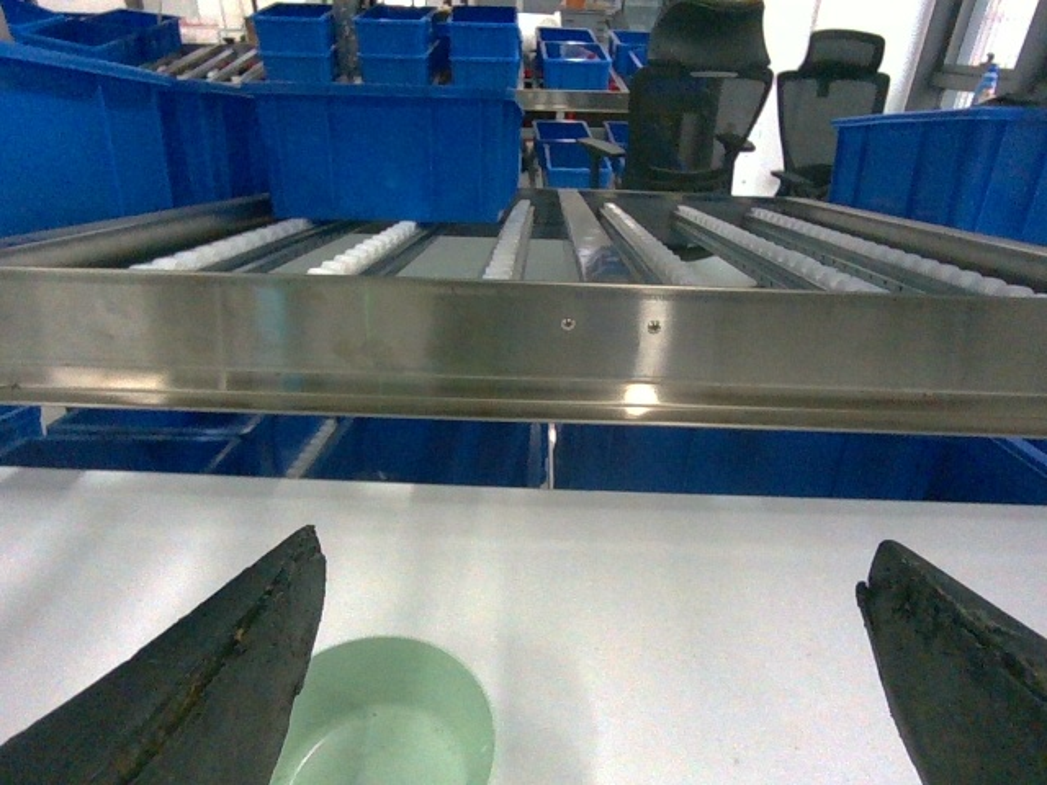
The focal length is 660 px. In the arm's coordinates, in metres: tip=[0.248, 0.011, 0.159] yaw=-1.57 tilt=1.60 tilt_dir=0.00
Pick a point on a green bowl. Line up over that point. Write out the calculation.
Green bowl: at (386, 720)
Spot straight below the gripper: below the image
Gap right in the image ≈ -0.090 m
Gap up in the image ≈ 0.149 m
Image right, in the arm's axes = (cos(yaw), sin(yaw)) = (cos(-1.57), sin(-1.57)) = (0.001, -1.000)
Image up, in the arm's axes = (-sin(yaw), cos(yaw)) = (1.000, 0.001)
Move = gap right × image right + gap up × image up = -0.090 × (0.001, -1.000) + 0.149 × (1.000, 0.001) = (0.149, 0.090) m
Target = tip + move = (0.248, 0.011) + (0.149, 0.090) = (0.397, 0.101) m
Distance to move = √(0.149² + 0.090²) = 0.174 m
Lined up before the move (within 0.02 m)? 0.174 ≥ 0.02, so no
